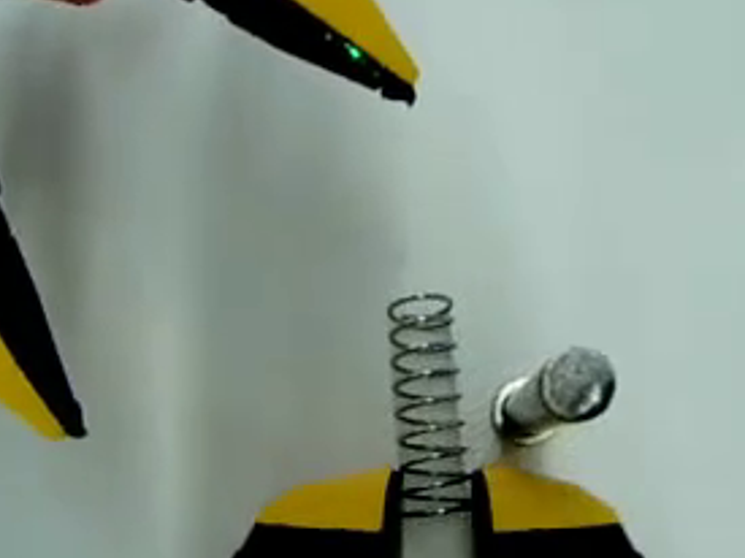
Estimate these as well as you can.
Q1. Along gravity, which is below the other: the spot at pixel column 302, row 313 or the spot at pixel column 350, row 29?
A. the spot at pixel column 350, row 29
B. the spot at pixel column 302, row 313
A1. B

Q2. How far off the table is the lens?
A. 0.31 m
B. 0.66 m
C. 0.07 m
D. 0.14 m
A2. D

